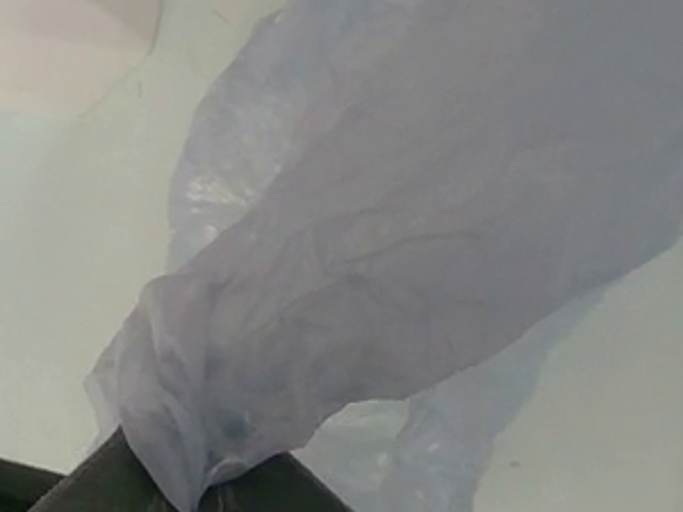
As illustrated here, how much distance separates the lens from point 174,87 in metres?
0.568

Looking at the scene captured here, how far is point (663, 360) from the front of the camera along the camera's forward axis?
44.8cm

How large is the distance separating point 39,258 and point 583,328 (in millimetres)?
331

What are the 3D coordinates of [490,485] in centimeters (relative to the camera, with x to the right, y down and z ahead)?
(6.8, 10.8, 47.5)

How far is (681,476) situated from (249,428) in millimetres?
374

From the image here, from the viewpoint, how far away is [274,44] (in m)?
0.531

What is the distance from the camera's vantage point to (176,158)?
22.14 inches

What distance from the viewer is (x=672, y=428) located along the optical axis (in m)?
0.444

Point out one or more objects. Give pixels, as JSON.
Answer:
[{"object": "trash bag", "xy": [552, 124]}]

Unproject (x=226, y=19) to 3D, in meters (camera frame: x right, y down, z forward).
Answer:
(-0.067, -0.135, 0.556)

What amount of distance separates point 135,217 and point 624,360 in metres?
0.282

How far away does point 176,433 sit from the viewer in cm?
10.5

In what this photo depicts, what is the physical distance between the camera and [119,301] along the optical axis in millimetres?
574

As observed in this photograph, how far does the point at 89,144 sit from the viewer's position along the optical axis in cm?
59.2
